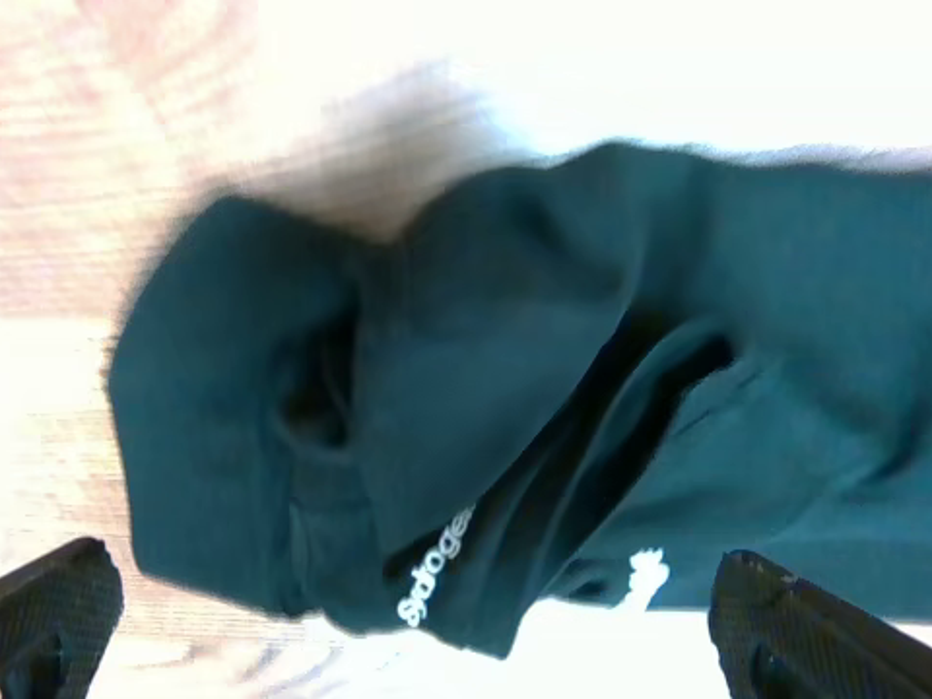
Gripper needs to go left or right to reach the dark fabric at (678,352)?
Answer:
For the dark fabric at (678,352), it's right.
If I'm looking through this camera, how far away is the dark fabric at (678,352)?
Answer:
I'd estimate 22.9 centimeters.
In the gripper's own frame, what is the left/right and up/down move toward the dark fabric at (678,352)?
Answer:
Shift 9.6 centimeters to the right and 2.9 centimeters down.
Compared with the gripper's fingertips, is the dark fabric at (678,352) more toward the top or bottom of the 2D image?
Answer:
The dark fabric at (678,352) is nearer the top of the 2D image than the gripper's fingertips.
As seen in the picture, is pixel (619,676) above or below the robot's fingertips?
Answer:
Pixel (619,676) appears below the robot's fingertips in the picture.
